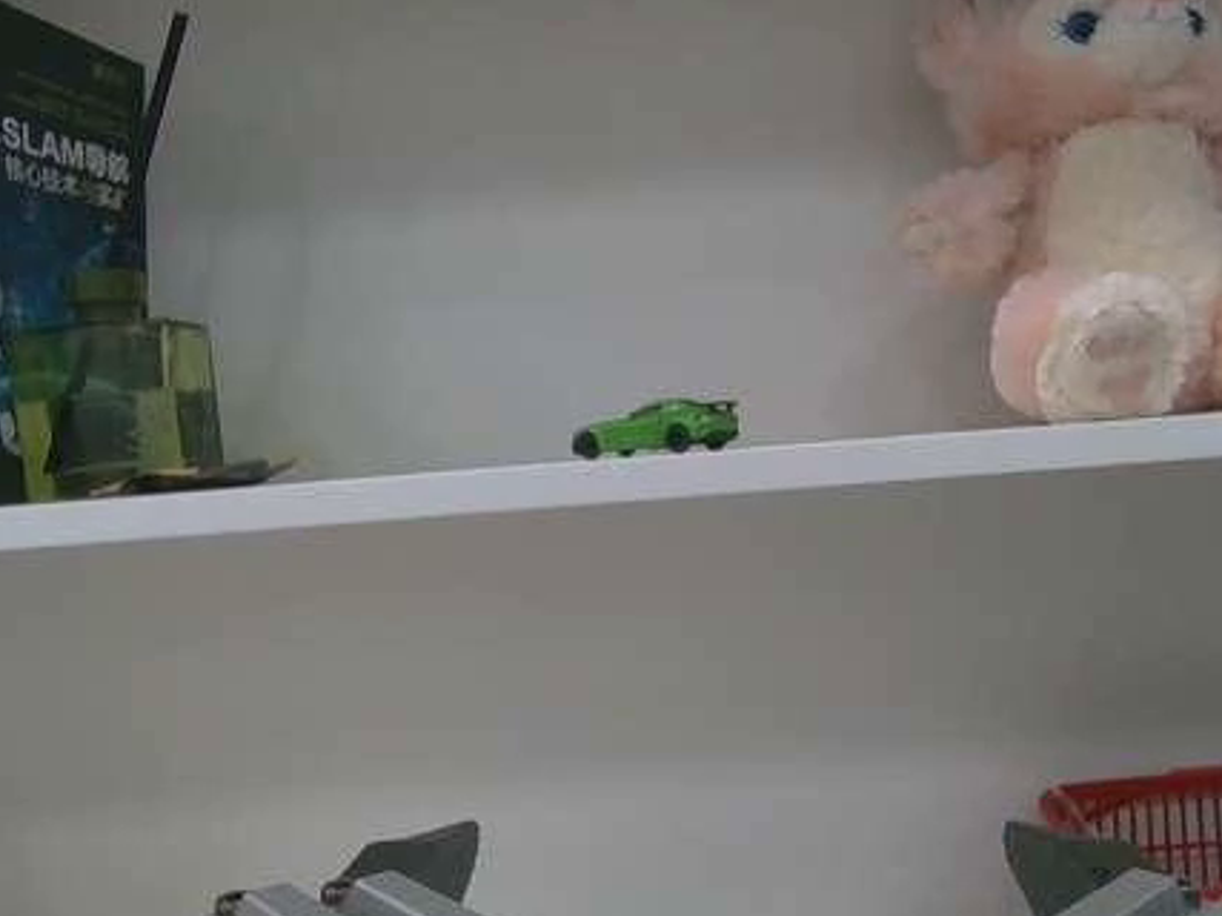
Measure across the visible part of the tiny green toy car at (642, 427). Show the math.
True span ≈ 7.8 cm
Edge pixels: (578, 434), (740, 419)
Span in pixels = √((740 - 578)² + (434 - 419)²) = 163 px
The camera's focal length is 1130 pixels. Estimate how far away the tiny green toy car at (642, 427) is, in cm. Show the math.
Distance from the camera = focal length × true span / span in pixels = 1130 × 7.8 / 163 = 54.1 cm
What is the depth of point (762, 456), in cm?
46.8
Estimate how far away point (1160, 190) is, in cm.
55.1
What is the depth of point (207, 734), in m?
0.734
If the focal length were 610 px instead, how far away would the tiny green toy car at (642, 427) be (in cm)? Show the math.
Distance from the camera = focal length × true span / span in pixels = 610 × 7.8 / 163 = 29.2 cm
